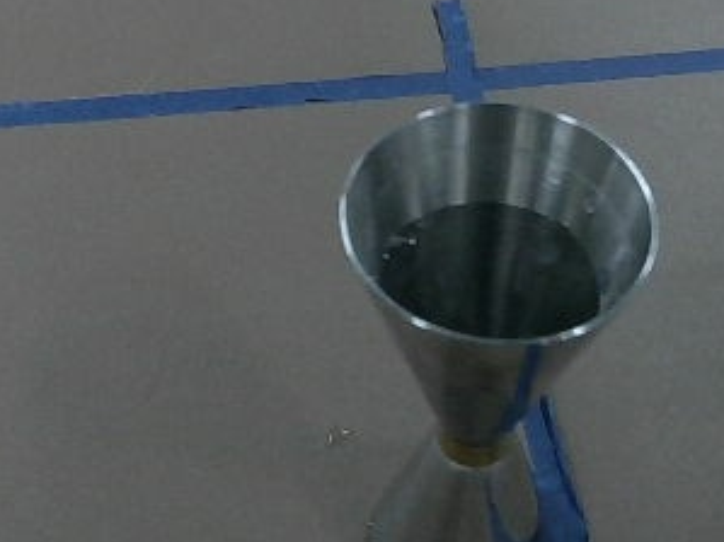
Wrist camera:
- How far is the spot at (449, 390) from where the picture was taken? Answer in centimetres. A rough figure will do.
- about 19 centimetres
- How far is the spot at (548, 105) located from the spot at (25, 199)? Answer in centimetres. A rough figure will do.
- about 16 centimetres
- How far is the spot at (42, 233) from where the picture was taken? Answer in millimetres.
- about 317 millimetres
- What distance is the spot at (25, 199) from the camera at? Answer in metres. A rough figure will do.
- about 0.32 metres
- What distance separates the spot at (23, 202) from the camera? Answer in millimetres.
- about 324 millimetres
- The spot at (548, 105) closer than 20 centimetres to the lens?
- no
